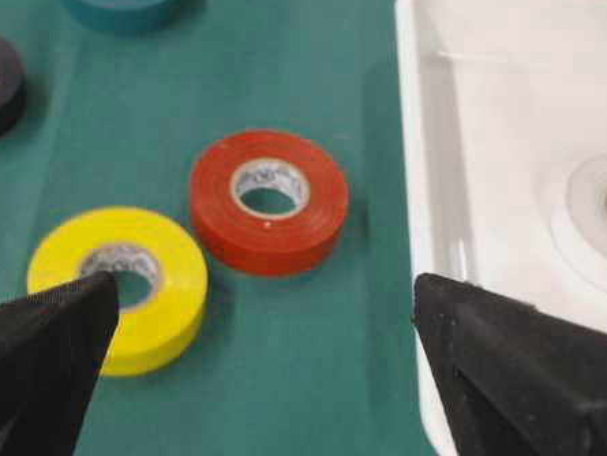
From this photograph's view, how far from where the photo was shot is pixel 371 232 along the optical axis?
0.413 m

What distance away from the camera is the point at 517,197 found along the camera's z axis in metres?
0.437

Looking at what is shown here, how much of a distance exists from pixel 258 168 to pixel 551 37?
18.8cm

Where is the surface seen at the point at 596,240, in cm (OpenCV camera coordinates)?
(13.2, 0.6, 40.2)

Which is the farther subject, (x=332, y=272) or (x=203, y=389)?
(x=332, y=272)

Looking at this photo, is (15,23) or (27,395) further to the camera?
(15,23)

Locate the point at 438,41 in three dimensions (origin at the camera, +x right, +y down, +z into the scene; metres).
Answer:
(0.073, -0.100, 0.484)

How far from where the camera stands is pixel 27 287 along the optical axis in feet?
1.213

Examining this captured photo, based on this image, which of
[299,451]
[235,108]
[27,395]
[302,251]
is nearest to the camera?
[27,395]

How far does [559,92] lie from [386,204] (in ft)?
0.438

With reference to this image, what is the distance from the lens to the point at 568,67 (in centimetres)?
49.6

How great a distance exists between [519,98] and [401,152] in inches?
3.17

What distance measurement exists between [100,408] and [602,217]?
0.785ft

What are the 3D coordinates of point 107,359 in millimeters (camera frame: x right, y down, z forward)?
(-76, 51, 338)

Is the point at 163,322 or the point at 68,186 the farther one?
the point at 68,186

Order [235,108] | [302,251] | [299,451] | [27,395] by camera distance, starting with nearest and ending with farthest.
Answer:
[27,395]
[299,451]
[302,251]
[235,108]

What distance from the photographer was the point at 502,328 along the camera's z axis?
11.5cm

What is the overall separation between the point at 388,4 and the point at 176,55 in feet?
0.428

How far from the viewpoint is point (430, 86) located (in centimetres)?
47.4

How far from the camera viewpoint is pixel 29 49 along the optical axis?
0.455m

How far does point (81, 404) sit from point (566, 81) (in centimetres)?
41.7

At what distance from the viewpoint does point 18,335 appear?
112 mm

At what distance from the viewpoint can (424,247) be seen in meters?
0.360
